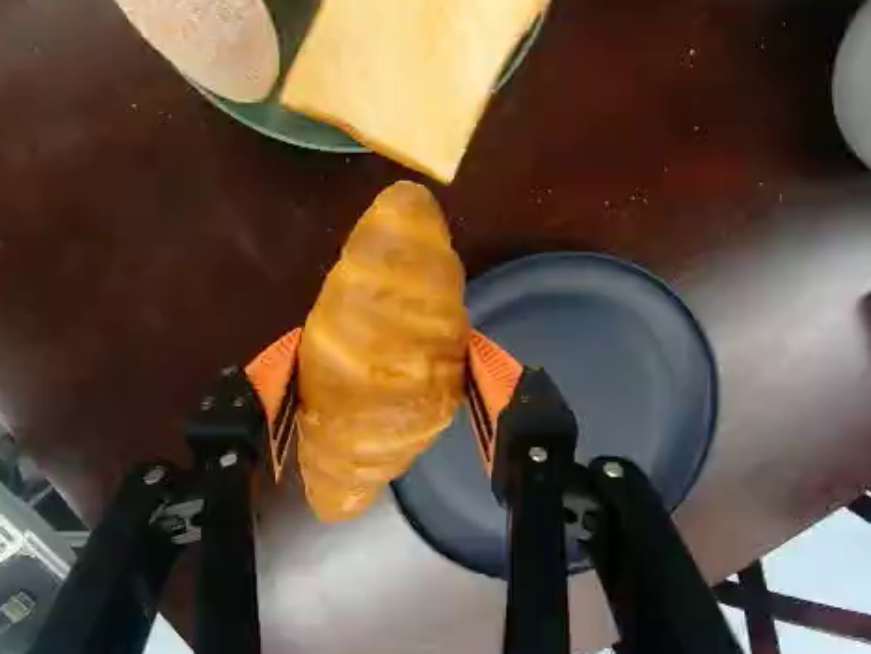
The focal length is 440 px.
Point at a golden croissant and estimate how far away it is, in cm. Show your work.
Position in the image: (393, 338)
Opposite edges: (298, 347), (464, 356)
Size in pixels = sqrt((464 - 298)**2 + (356 - 347)**2) = 166 px
True size ~ 6.2 cm
Depth = focal length * true size / size in pixels = 440 * 6.2 / 166 = 16.4 cm
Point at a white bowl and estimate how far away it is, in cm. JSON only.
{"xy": [868, 94], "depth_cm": 27.1}
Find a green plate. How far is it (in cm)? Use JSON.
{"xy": [309, 129], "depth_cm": 27.3}
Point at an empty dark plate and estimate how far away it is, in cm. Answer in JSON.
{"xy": [616, 373], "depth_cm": 33.4}
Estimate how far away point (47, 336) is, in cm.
29.2
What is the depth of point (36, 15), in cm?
26.0
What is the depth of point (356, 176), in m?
0.29
